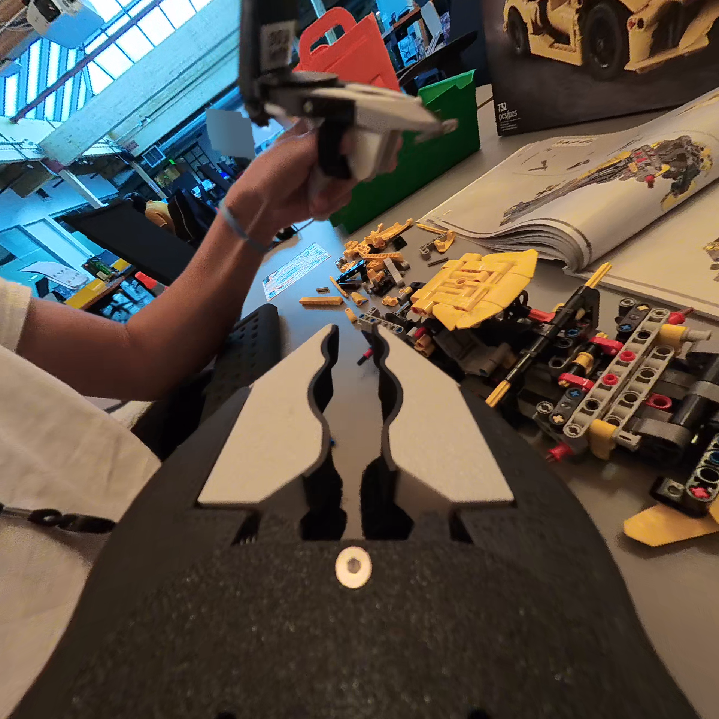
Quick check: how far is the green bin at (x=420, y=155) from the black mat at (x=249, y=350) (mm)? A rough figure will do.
414 mm
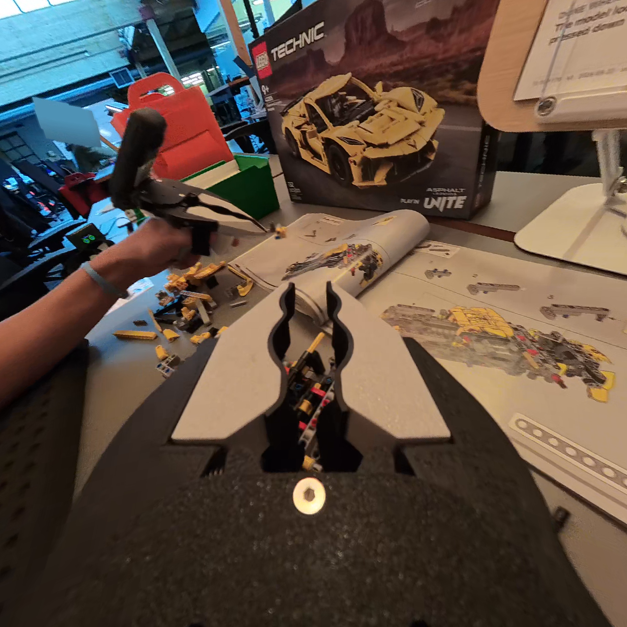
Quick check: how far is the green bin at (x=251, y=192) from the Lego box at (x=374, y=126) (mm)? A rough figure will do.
278 mm
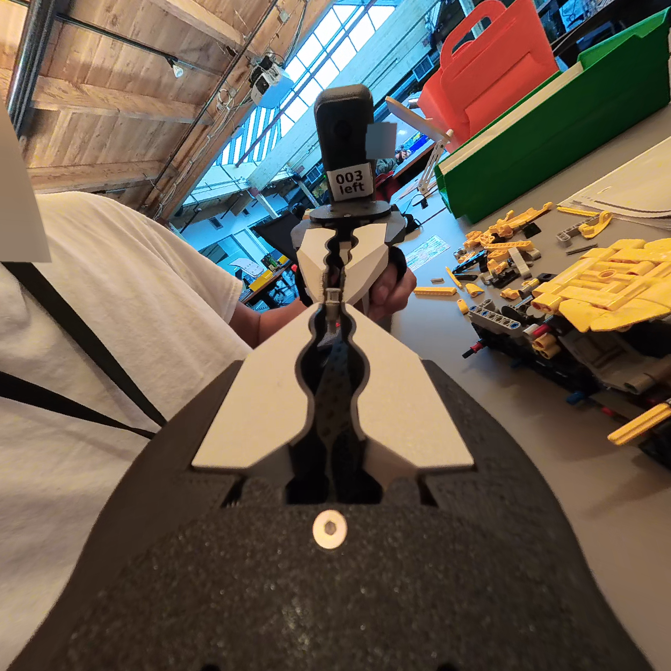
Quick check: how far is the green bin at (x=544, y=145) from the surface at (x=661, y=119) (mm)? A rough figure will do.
120 mm
